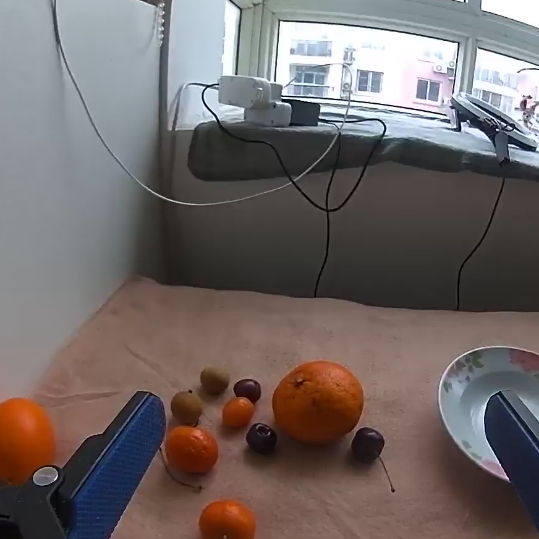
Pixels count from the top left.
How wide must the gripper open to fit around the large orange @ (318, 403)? 7.2 cm
